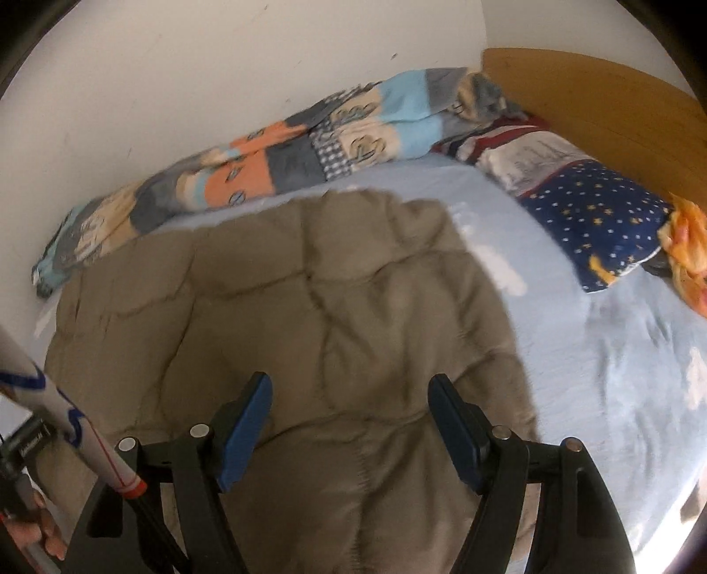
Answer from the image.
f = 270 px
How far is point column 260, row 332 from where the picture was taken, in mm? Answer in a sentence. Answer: Its depth is about 150 mm.
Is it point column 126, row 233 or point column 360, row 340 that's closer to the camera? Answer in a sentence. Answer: It's point column 360, row 340.
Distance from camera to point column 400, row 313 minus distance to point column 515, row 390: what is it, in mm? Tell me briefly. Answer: Roughly 35 mm farther from the camera.
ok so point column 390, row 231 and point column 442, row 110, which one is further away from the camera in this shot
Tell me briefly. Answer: Looks like point column 442, row 110.
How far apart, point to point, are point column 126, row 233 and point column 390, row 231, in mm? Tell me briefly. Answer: roughly 777 mm
